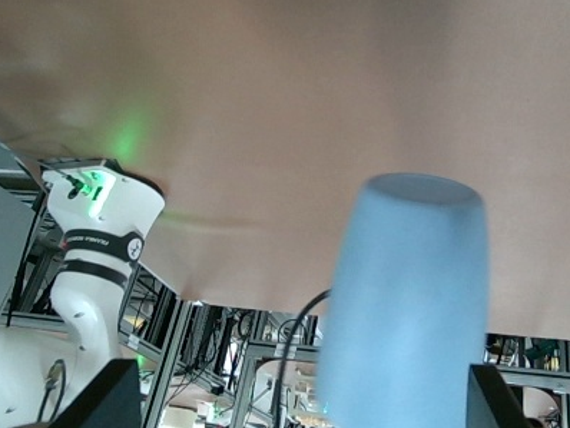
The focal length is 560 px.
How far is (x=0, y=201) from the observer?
1841 mm

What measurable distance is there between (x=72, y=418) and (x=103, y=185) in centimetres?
89.7

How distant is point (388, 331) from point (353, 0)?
1.174 ft

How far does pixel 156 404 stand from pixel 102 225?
768 millimetres

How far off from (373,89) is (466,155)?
0.173m

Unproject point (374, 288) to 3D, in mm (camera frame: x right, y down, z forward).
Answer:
(51, 42, 314)

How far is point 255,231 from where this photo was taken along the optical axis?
109.4 cm

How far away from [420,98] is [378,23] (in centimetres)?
12.5

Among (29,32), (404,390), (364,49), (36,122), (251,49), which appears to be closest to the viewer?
(404,390)

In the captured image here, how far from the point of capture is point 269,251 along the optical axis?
1.172 metres

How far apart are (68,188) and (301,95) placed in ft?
1.708

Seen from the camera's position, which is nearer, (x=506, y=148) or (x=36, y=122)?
(x=506, y=148)

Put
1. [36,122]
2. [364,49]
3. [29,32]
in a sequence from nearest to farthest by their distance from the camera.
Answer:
1. [364,49]
2. [29,32]
3. [36,122]

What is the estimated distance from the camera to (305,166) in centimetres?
83.7

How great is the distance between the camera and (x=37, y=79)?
777 millimetres

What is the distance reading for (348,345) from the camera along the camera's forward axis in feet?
1.042

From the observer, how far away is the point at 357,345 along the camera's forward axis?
1.026 ft

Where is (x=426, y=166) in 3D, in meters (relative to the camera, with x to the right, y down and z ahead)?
(0.200, -0.067, 0.769)

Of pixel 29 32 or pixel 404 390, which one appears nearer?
pixel 404 390

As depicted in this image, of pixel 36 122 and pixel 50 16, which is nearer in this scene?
pixel 50 16

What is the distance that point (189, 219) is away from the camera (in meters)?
1.107

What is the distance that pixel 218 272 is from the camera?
136.1 cm

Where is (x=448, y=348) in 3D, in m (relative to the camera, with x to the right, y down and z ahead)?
(0.090, 0.073, 0.299)
